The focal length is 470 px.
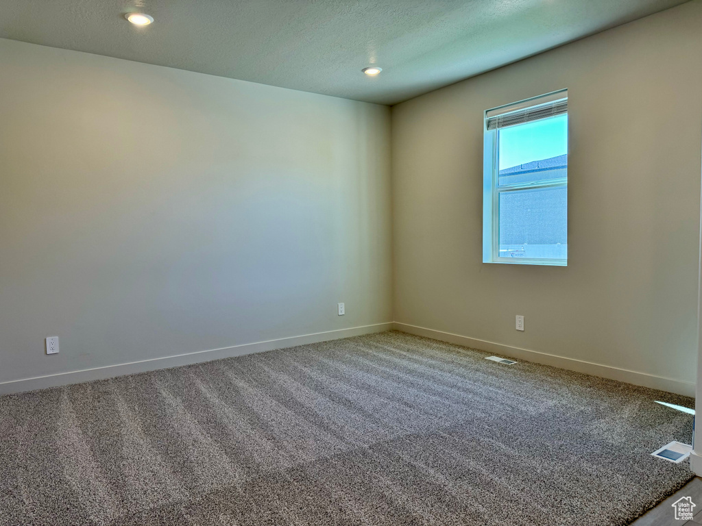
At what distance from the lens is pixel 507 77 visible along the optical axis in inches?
150

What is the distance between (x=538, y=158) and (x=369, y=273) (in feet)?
6.48

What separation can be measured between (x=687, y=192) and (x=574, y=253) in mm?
797

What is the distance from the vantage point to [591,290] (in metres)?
3.32

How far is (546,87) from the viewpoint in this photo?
11.6 feet

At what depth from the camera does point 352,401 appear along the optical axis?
290 cm

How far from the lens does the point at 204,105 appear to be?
3871 millimetres

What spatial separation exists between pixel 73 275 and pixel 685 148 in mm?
4085

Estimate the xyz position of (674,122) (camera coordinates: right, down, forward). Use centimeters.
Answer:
(196, -85, 287)

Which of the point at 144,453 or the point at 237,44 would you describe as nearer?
the point at 144,453

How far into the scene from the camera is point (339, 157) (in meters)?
4.64

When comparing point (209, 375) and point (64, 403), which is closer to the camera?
point (64, 403)

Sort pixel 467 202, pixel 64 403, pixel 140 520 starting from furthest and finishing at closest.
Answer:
1. pixel 467 202
2. pixel 64 403
3. pixel 140 520

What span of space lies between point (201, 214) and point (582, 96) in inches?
119

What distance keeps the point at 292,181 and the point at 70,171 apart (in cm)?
177

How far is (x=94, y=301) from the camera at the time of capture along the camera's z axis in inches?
135

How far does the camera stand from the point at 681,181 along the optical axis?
9.31ft

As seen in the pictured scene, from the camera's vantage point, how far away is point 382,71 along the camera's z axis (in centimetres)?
385

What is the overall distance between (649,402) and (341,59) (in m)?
3.09

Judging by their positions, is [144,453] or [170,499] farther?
[144,453]

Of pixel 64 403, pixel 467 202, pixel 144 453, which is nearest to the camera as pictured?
pixel 144 453

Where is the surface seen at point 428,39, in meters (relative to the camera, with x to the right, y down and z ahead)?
(0.53, -1.52, 3.21)

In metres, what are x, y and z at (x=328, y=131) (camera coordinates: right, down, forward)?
(-0.22, -1.27, 4.56)
